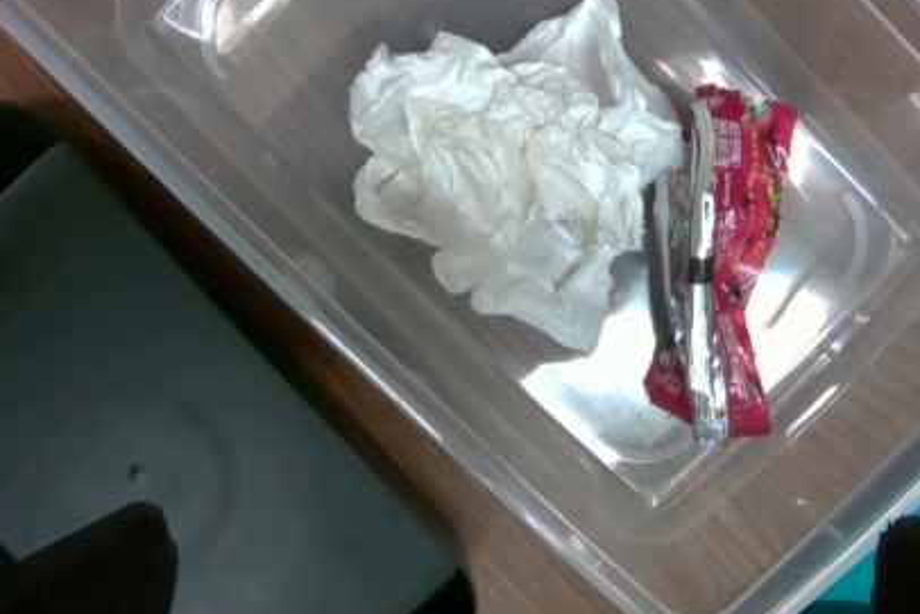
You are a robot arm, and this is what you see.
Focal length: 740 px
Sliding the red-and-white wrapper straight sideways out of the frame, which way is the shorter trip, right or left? right
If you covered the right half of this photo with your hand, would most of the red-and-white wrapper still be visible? no
